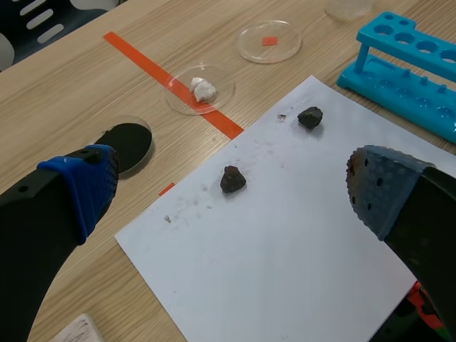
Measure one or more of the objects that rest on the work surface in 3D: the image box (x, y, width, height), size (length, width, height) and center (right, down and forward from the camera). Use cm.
- white eraser: [194, 81, 23, 21], [2.5, 2.2, 1.5], [-2.9, -9.8, 39.2] cm

